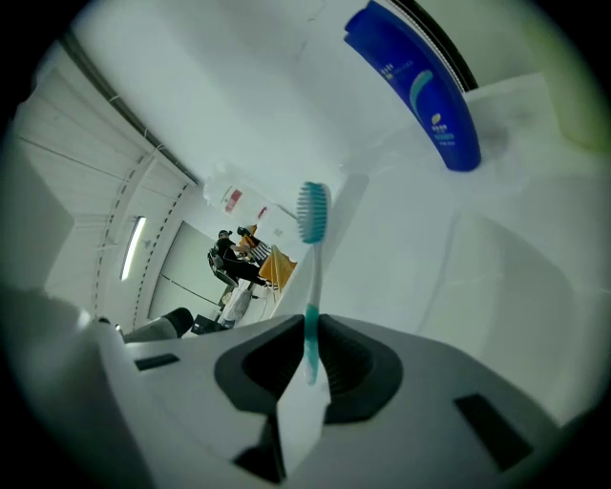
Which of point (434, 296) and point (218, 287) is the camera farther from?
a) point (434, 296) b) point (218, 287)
b) point (218, 287)
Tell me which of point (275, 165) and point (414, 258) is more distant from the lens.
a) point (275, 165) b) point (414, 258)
a) point (275, 165)
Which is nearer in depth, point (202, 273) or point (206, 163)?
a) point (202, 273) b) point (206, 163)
b) point (206, 163)
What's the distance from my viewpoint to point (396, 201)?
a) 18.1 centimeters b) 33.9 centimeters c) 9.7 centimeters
a) 18.1 centimeters
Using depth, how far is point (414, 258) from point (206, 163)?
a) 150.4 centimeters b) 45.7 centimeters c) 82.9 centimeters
a) 150.4 centimeters
